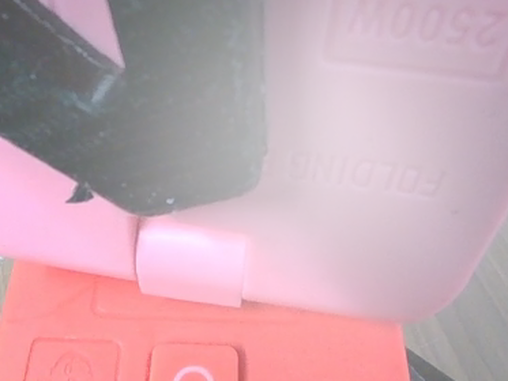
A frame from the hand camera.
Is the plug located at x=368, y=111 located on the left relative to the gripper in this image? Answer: no
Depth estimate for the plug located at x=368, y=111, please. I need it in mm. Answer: Estimated at 50 millimeters.
